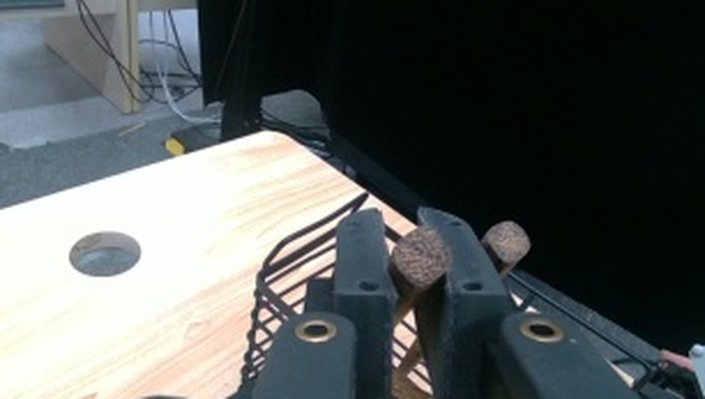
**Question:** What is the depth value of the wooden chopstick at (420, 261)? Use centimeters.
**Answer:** 8.4 cm

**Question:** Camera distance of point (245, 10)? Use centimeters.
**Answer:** 136.1 cm

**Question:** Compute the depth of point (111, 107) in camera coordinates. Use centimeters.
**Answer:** 166.8 cm

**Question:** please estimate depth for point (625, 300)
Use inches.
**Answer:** 45.1 in

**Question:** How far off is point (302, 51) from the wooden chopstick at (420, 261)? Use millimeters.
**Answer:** 1615 mm

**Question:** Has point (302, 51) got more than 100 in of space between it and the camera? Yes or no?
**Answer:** No

